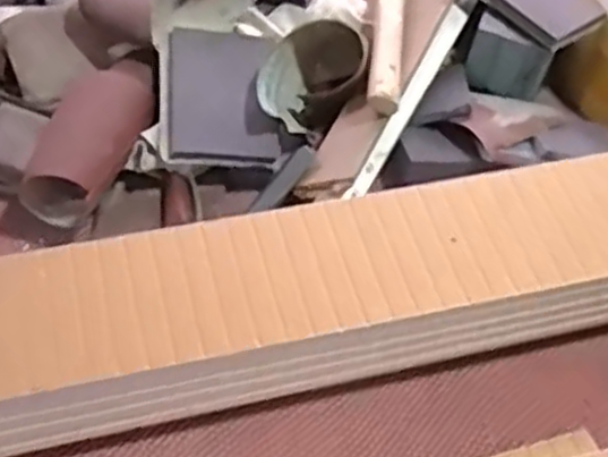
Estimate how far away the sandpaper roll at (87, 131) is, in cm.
75.8
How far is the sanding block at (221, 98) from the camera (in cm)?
77.7
